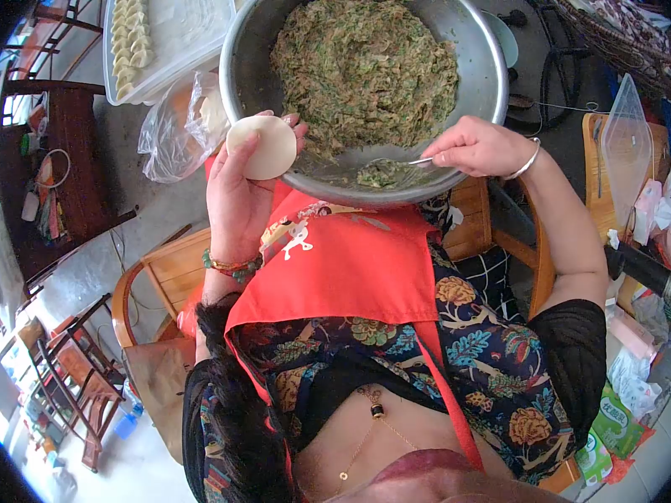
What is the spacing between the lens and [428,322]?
19.1 cm

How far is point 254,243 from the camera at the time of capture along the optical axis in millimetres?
277

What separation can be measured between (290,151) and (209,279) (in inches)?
6.98

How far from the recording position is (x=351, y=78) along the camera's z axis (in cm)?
31.5

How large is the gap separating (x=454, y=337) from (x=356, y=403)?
9.2cm

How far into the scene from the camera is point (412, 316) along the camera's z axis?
0.194 metres

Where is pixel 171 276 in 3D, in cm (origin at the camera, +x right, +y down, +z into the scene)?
(-52.9, 8.1, 70.8)

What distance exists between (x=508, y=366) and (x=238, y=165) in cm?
29.4

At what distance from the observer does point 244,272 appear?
11.05 inches

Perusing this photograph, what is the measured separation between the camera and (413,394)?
157 millimetres

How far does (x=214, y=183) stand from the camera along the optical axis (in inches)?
8.91

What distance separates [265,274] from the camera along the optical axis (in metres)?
0.239

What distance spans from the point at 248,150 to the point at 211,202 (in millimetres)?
63

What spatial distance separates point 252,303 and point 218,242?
0.284 ft

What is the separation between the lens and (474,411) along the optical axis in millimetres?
135

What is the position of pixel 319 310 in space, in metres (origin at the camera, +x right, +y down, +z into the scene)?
(-0.012, 0.042, 0.181)

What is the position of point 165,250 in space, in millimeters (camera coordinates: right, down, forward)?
(-482, 0, 620)
